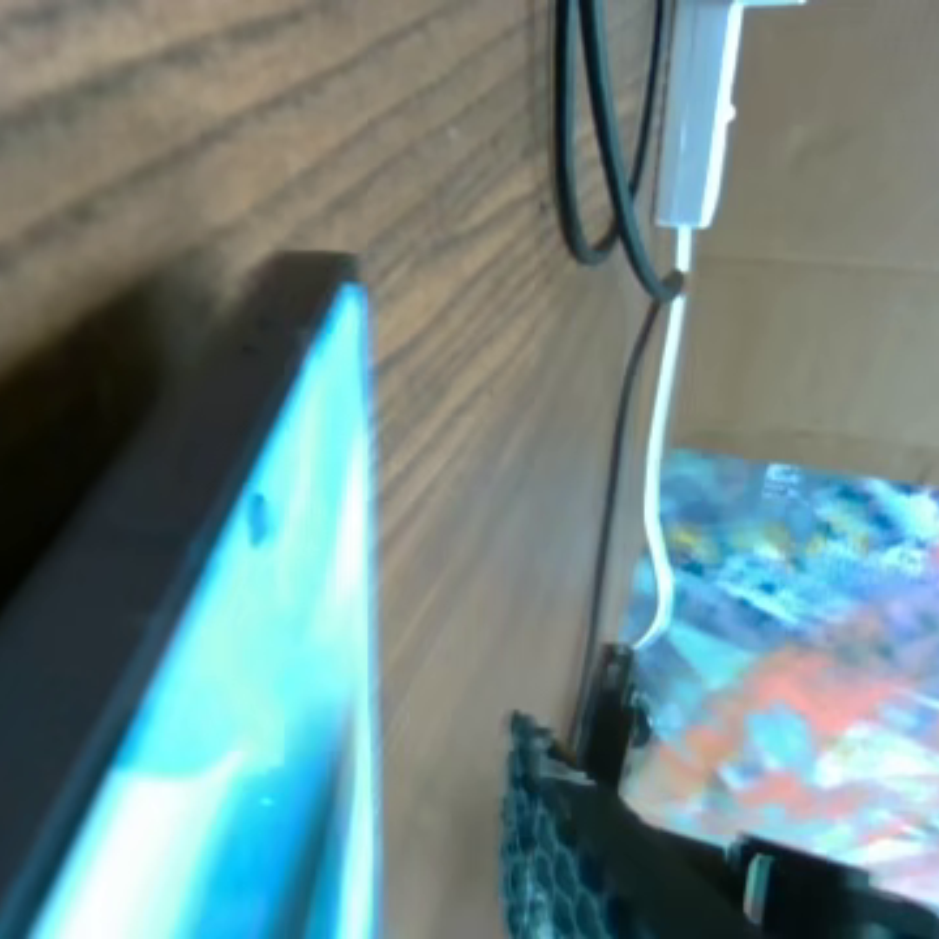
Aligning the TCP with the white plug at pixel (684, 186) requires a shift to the right.
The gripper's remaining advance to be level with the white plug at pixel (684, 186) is 36.2 cm.
